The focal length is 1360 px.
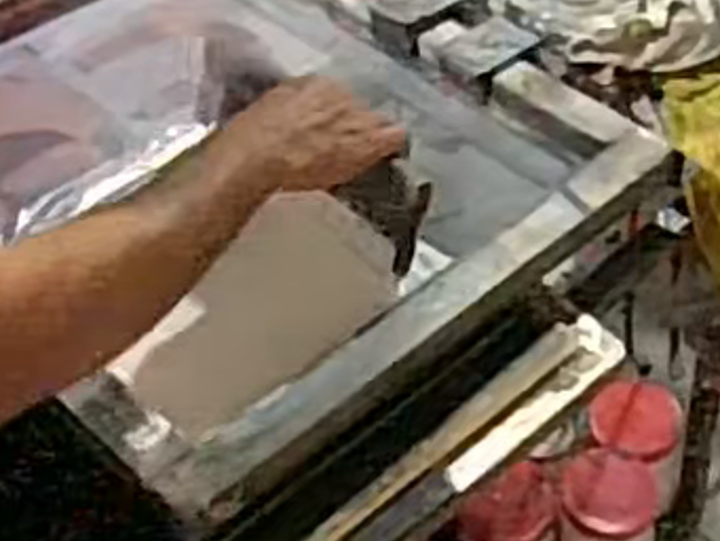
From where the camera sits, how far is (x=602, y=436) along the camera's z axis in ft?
4.768

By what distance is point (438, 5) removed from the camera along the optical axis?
1.195m

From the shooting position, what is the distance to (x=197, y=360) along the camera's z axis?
1.288m

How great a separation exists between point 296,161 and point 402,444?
0.676 feet

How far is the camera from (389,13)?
1204mm

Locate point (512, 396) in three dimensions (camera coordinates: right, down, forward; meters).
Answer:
(0.109, 0.090, 0.970)

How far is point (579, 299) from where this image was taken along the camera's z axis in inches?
41.97

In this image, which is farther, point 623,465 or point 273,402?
point 623,465

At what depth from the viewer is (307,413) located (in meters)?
0.907

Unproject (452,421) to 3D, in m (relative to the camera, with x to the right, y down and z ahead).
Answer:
(0.066, 0.106, 0.960)

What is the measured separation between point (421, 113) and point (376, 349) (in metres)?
0.292

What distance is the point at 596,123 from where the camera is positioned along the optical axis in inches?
42.22

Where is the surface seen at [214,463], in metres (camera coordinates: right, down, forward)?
(-0.090, 0.121, 0.877)

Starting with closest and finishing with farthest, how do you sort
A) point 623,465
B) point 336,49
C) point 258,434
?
point 258,434 < point 336,49 < point 623,465

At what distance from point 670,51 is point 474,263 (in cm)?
32.9

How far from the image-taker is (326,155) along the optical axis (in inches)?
36.26

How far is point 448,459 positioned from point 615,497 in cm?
56.4

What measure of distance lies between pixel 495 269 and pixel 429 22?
12.39 inches

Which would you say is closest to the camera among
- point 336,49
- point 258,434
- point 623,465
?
point 258,434

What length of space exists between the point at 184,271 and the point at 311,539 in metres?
0.205

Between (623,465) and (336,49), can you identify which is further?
(623,465)

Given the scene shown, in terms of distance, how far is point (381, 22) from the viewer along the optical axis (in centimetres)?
121.2
